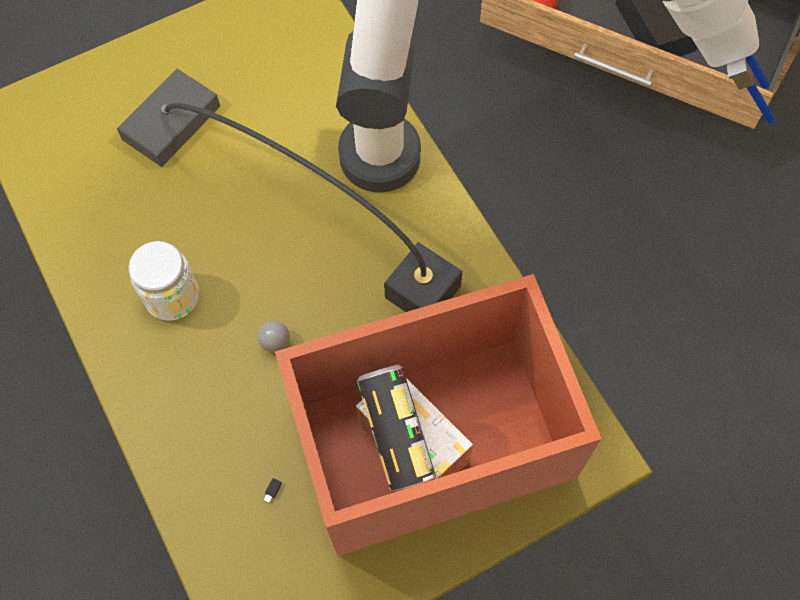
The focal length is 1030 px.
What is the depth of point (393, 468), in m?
1.117
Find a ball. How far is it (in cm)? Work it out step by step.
Location: (273, 336)
Endpoints: (258, 337), (289, 337)
Apparent size = 289 - 258 = 31 px
True size ~ 3.8 cm
Distance from the camera = focal length * true size / apparent size = 1030 * 3.8 / 31 = 126.3 cm
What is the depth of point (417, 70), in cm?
240.2
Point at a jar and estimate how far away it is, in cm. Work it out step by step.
Location: (163, 280)
Endpoints: (137, 293), (189, 267)
Apparent size = sqrt((189 - 137)**2 + (293 - 267)**2) = 58 px
True size ~ 7.1 cm
Distance from the camera = focal length * true size / apparent size = 1030 * 7.1 / 58 = 126.1 cm
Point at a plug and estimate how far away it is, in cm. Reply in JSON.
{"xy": [272, 489], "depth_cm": 122.6}
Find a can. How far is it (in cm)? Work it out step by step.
Location: (396, 428)
Endpoints: (378, 370), (414, 485)
Apparent size = sqrt((414 - 378)**2 + (485 - 370)**2) = 121 px
True size ~ 13.0 cm
Distance from the camera = focal length * true size / apparent size = 1030 * 13.0 / 121 = 110.7 cm
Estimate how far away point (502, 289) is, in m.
1.149
